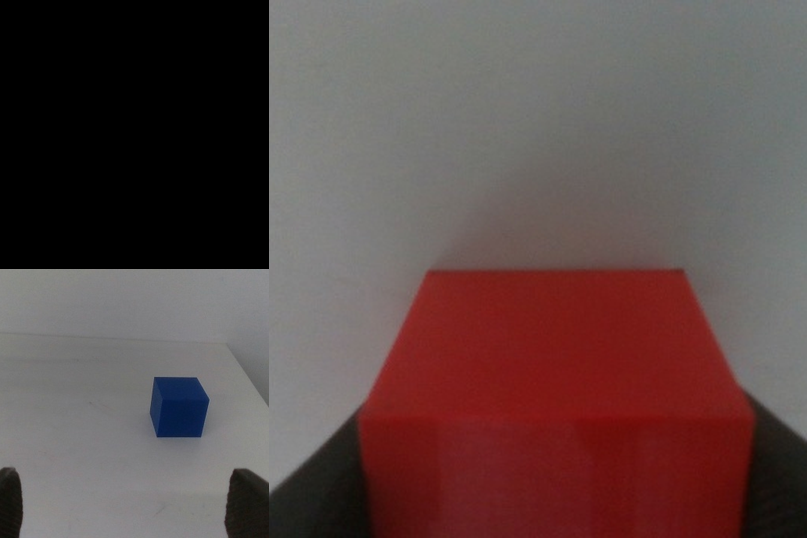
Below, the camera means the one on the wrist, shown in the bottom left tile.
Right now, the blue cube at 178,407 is 10.8 inches from the gripper tips.
